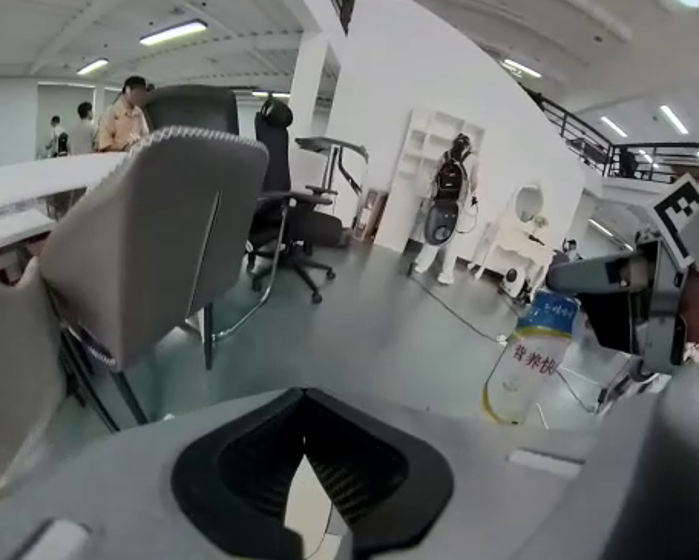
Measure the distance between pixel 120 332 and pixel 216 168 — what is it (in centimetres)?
28.5

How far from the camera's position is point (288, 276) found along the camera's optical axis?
160.7cm

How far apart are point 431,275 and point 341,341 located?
5.611 feet

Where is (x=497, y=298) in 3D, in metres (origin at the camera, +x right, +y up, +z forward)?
(1.761, -0.217, 2.631)

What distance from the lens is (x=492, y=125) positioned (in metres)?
2.66

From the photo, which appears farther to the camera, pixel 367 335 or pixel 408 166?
pixel 408 166

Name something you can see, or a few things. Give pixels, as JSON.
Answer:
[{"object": "bottle", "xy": [528, 364]}, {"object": "bin", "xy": [311, 520]}]

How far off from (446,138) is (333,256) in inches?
89.00

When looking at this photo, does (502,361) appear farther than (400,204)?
No

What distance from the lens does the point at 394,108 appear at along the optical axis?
2767 millimetres

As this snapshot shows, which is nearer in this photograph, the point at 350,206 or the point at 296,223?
the point at 296,223

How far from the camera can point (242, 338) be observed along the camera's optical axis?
97.2 centimetres

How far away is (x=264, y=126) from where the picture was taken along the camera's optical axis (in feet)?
3.48

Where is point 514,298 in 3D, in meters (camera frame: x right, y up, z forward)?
(2.183, -0.242, 2.867)

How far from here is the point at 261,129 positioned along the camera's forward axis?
1027mm

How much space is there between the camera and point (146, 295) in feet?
0.84

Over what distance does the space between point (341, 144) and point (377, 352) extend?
5.987 feet

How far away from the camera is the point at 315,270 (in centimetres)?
181.0
